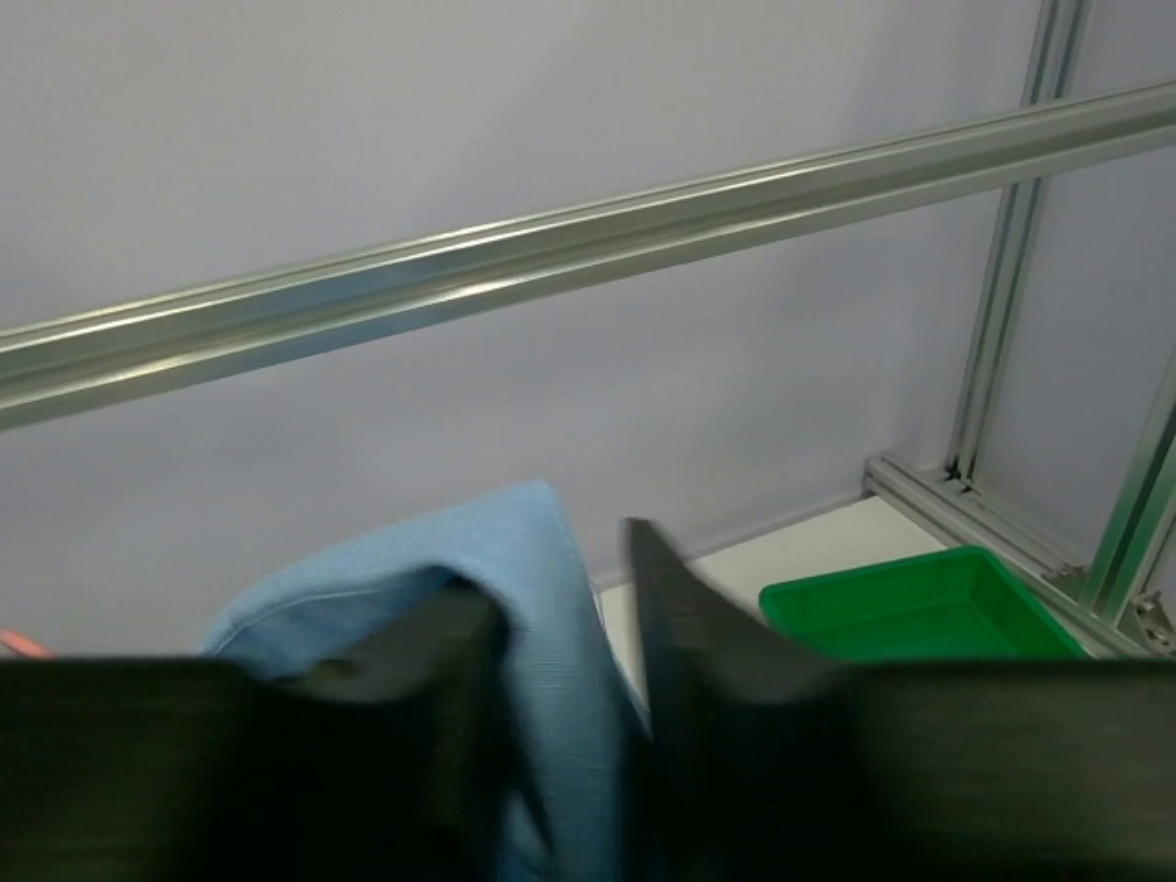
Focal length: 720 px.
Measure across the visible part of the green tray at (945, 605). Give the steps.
Physical span ≈ 25.3 cm
Opposite edges: (761, 607), (1037, 602)
Apparent span = √((1037 − 761)² + (607 − 602)²) = 276 px
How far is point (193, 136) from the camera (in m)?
0.48
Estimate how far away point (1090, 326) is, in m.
0.73
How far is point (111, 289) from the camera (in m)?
0.51
